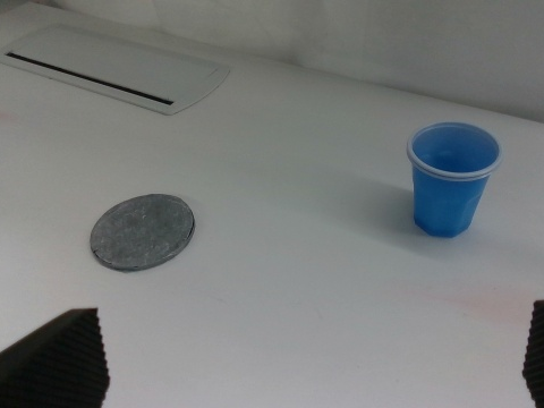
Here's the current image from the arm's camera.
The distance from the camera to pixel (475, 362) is 35 cm.
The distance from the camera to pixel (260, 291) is 40 cm.
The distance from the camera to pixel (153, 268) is 43 cm.
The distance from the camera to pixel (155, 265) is 43 cm.
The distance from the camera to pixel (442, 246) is 42 cm.
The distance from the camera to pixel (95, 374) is 12 cm.
